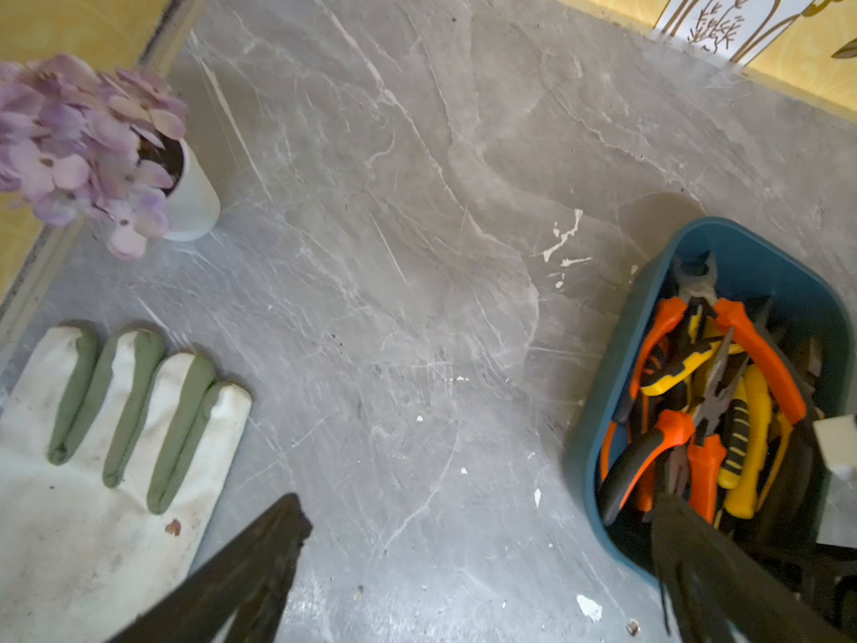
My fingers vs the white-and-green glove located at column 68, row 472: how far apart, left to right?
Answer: Left by 25.8 cm
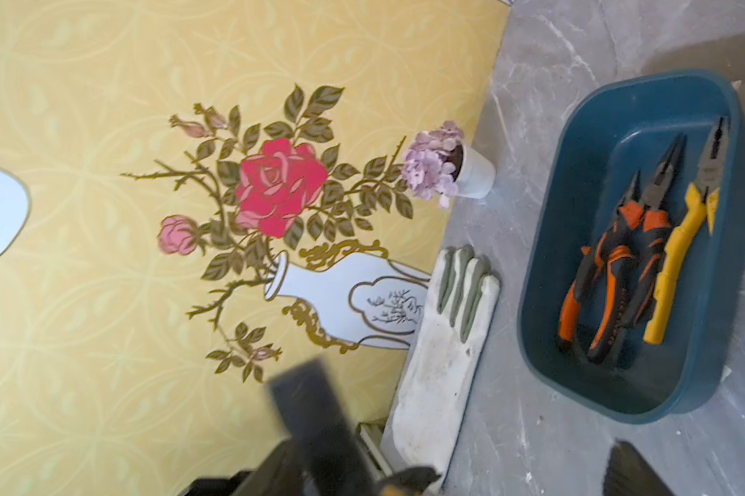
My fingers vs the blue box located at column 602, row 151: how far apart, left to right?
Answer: Right by 15.0 cm
